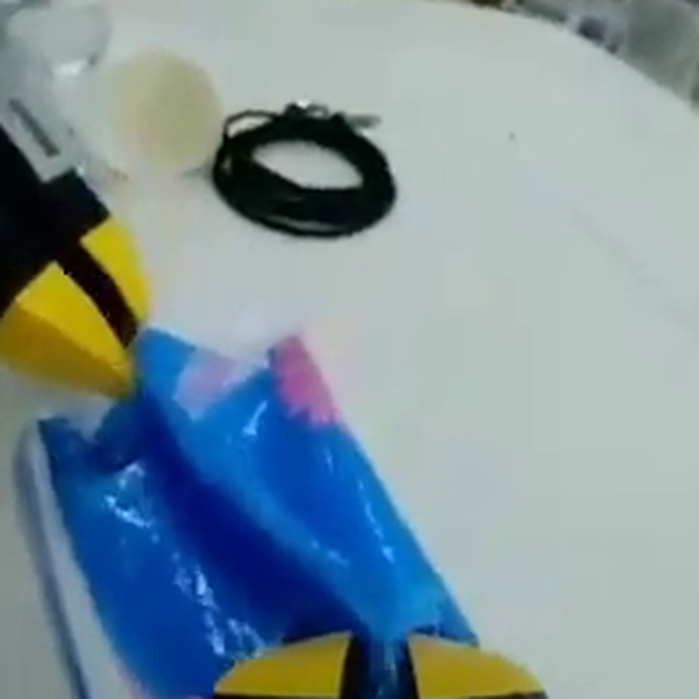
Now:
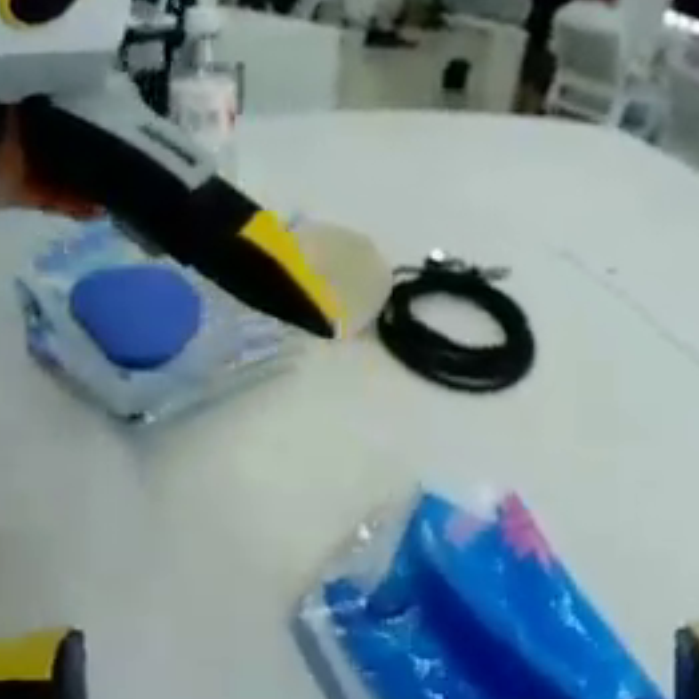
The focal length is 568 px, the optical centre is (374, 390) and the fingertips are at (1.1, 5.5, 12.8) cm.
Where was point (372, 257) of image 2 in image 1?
[208, 95]
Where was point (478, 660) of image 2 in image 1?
[216, 531]
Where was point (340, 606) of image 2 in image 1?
[57, 450]
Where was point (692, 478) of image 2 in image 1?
[566, 354]
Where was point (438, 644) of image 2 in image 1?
[167, 507]
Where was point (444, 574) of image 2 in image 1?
[171, 426]
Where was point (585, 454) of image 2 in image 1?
[429, 312]
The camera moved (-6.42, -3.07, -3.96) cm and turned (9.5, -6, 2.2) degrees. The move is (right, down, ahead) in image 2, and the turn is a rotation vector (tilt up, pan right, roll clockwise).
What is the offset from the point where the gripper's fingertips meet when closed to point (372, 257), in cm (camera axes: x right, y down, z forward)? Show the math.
In image 1: (208, 95)
Lens distortion: too large to triangulate
Depth ≈ 31.3 cm
Right of the camera ≈ -0.1 cm
Down from the camera ≈ -7.5 cm
Offset = (right, down, depth) − fingertips = (-0.1, -7.5, 31.3) − (1.1, 5.5, 12.8) = (-1.2, -13.0, 18.5) cm
Would closing now pinch that exact spot? no
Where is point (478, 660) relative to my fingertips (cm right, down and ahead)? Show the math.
In image 1: (216, 531)
Lens distortion: too large to triangulate
Depth ≈ 17.6 cm
Right of the camera ≈ 3.6 cm
Down from the camera ≈ 9.2 cm
Offset = (right, down, depth) − fingertips = (3.6, 9.2, 17.6) − (1.1, 5.5, 12.8) = (2.5, 3.7, 4.8) cm
Would closing now pinch that exact spot? no
